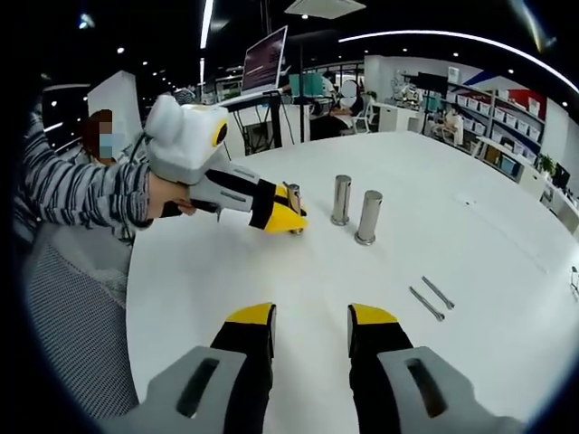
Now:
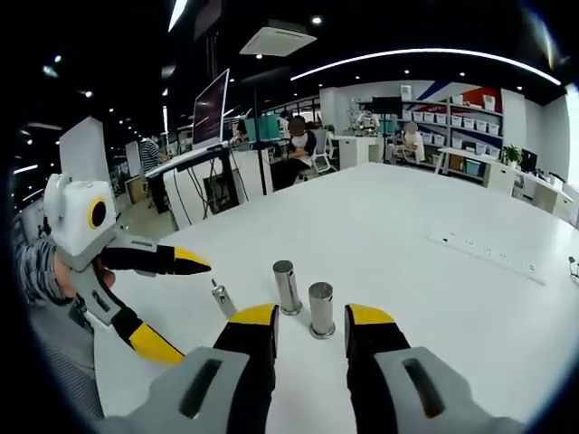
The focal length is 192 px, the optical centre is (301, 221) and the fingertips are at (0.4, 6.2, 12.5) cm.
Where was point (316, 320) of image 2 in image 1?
[361, 229]
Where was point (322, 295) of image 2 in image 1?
[375, 197]
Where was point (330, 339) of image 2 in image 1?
[371, 247]
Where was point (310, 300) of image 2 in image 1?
[364, 203]
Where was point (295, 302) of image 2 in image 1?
[345, 215]
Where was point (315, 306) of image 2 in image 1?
[365, 211]
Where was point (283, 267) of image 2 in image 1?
[344, 178]
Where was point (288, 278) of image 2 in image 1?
[345, 189]
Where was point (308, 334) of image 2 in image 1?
[353, 241]
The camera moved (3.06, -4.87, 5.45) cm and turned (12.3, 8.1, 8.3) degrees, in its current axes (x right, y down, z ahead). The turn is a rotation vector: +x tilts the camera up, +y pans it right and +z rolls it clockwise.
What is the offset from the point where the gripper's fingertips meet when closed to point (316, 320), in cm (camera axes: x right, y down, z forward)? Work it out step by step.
In image 1: (361, 229)
Lens distortion: too large to triangulate
Depth by eye ≈ 15.5 cm
Right of the camera ≈ 1.3 cm
Down from the camera ≈ 8.8 cm
From the fingertips = (right, down, depth) - fingertips = (1.3, 8.8, 15.5) - (0.4, 6.2, 12.5) = (0.9, 2.6, 3.0) cm
Is that point where the fingertips would close? no
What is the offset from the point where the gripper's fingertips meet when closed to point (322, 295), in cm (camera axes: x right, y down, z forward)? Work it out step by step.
In image 1: (375, 197)
Lens distortion: too large to triangulate
Depth by eye ≈ 14.1 cm
Right of the camera ≈ 1.6 cm
Down from the camera ≈ 5.7 cm
From the fingertips = (right, down, depth) - fingertips = (1.6, 5.7, 14.1) - (0.4, 6.2, 12.5) = (1.2, -0.5, 1.6) cm
Is that point where the fingertips would close? no
